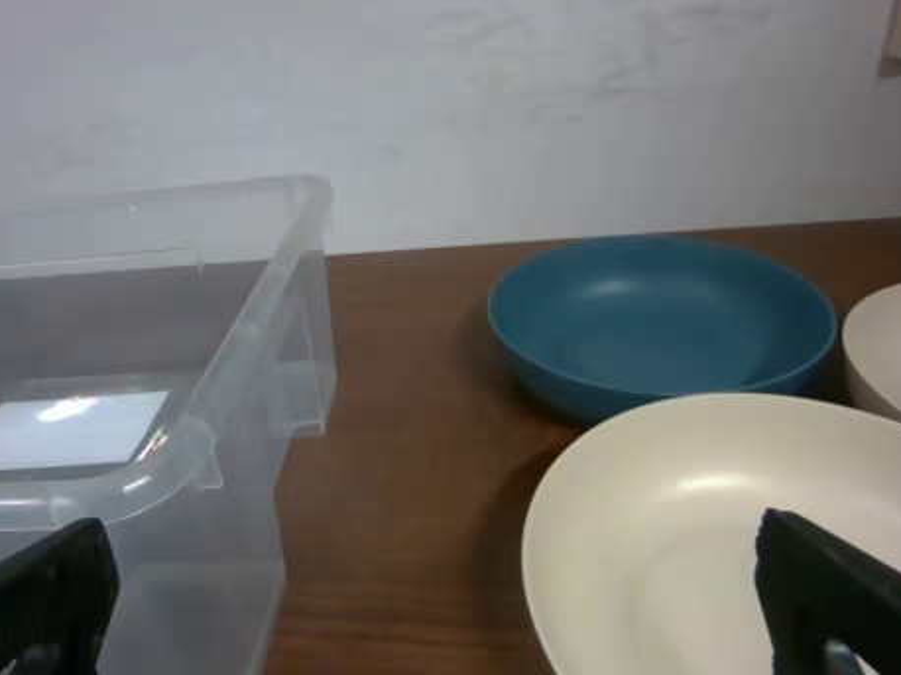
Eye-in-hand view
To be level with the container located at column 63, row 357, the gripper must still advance 0.335 meters.
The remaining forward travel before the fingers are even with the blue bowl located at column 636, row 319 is 0.355 meters.
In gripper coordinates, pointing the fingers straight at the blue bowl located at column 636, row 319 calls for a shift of 0.157 meters right and 0.124 meters down.
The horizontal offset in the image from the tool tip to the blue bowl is 0.157 meters right.
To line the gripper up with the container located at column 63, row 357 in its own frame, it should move 0.261 meters left and 0.146 meters down.
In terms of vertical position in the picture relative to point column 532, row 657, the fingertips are further up.
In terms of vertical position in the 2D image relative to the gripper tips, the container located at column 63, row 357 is further up.
